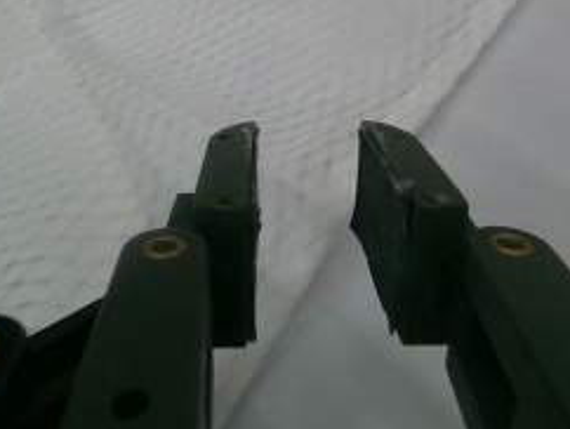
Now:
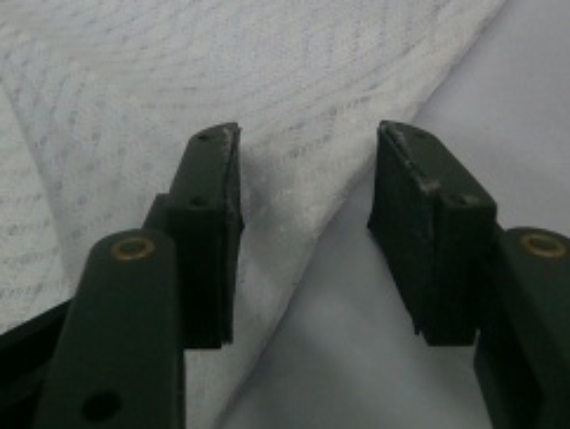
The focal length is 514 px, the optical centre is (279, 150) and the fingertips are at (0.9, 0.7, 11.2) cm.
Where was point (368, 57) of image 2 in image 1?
[374, 98]
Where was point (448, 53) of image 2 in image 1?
[435, 96]
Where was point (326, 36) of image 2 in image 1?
[342, 83]
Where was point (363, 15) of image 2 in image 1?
[371, 68]
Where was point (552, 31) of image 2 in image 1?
[512, 82]
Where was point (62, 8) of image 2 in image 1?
[135, 57]
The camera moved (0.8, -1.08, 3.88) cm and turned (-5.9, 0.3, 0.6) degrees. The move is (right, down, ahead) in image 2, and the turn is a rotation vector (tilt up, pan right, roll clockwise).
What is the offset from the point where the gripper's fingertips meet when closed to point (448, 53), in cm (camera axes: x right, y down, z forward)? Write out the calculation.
Match in image 1: (435, 96)
Lens distortion: small, but the parallax is too slight for a reliable depth
Depth ≈ 12.2 cm
Right of the camera = (x − centre x) × depth / focal length = (448 − 279) × 12.2 / 514 = 4.0 cm
Down from the camera = (y − centre y) × depth / focal length = (53 − 150) × 12.2 / 514 = -2.3 cm
Offset = (right, down, depth) − fingertips = (4.0, -2.3, 12.2) − (0.9, 0.7, 11.2) = (3.1, -3.0, 1.0) cm
Would closing now pinch that exact spot? no
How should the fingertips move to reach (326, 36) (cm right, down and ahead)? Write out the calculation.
Match in image 1: (342, 83)
Lens distortion: small
Corrected for the turn = (342, 83) rotated by (5.9, -0.3, -0.6) degrees = (339, 28)
Parallax in x = 339 − 326 = 13 px
Pixels from centre = 339 − 279 = 60 px
Depth = (focal length × move right − pixels from centre × move ahead) / parallax = (514 × 0.8 − 60 × 3.88) / 13 = (411.2 − 232.8) / 13 = 178.4 / 13 = 13.7 cm
Right of the camera = (x − centre x) × depth / focal length = (326 − 279) × 13.7 / 514 = 1.3 cm
Down from the camera = (y − centre y) × depth / focal length = (36 − 150) × 13.7 / 514 = -3.0 cm
Offset = (right, down, depth) − fingertips = (1.3, -3.0, 13.7) − (0.9, 0.7, 11.2) = (0.4, -3.7, 2.5) cm
Would closing now pinch that exact spot? no
